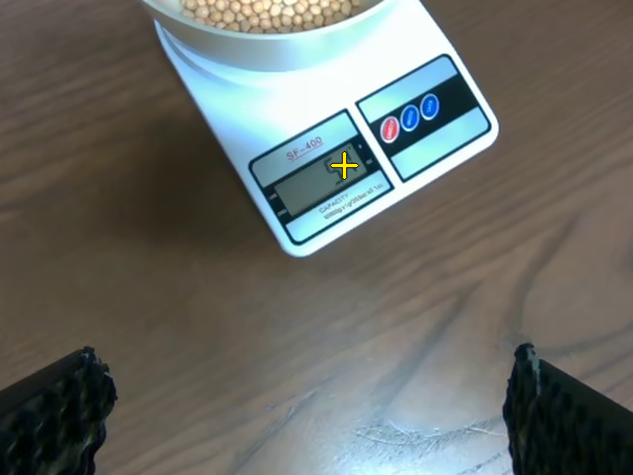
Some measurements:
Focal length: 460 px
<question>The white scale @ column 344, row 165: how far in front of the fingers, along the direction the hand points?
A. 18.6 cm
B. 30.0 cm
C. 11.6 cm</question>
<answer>A</answer>
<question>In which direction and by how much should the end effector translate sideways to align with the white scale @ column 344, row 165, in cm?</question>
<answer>1.8 cm to the right</answer>
